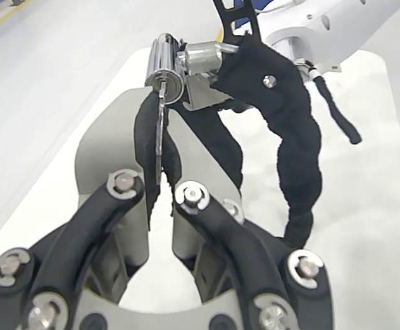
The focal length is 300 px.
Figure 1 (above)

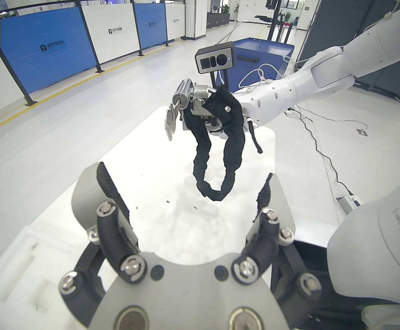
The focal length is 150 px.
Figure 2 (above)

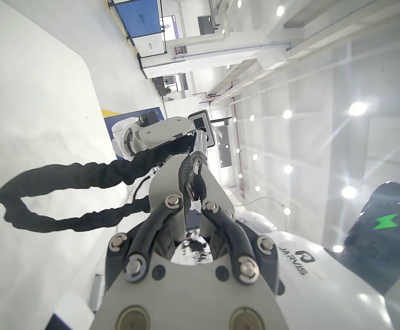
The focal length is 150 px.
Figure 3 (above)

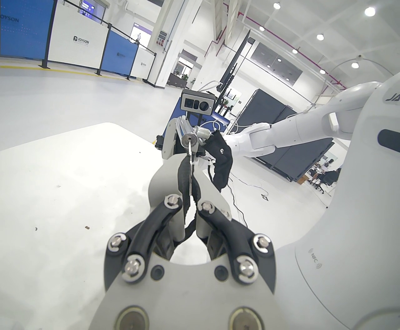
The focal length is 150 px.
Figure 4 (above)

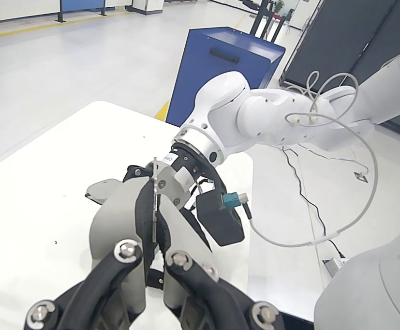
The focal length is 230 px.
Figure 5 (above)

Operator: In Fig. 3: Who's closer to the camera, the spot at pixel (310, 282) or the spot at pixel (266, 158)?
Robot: the spot at pixel (310, 282)
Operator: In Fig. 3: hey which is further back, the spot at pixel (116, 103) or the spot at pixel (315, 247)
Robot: the spot at pixel (116, 103)
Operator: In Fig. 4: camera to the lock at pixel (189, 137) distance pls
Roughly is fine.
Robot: 17 centimeters
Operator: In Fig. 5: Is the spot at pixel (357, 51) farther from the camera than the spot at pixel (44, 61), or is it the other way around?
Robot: the spot at pixel (357, 51)
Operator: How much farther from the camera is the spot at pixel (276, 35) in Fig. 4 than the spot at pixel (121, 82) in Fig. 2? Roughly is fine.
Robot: 247 centimeters
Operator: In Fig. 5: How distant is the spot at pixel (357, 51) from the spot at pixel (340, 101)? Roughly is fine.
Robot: 386 centimeters
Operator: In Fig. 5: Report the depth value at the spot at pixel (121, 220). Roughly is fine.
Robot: 10 centimeters
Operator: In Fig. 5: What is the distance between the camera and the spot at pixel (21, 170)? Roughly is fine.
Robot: 46 centimeters
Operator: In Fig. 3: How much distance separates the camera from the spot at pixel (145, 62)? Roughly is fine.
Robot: 499 centimeters
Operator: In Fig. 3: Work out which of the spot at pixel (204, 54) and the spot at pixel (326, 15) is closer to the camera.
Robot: the spot at pixel (326, 15)
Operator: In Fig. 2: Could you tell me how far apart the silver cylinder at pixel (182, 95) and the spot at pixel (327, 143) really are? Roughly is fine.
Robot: 215 centimeters
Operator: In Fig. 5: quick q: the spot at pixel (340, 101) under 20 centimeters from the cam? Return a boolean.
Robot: false
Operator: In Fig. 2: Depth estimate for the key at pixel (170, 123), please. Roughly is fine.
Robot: 14 centimeters
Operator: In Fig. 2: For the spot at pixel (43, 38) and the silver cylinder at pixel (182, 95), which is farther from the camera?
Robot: the spot at pixel (43, 38)
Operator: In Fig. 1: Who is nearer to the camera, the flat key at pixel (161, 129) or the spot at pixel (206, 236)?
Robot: the spot at pixel (206, 236)
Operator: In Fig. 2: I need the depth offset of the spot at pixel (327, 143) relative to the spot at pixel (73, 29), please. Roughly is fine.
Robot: -61 centimeters
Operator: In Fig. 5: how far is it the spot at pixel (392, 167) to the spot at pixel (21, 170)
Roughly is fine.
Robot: 371 centimeters
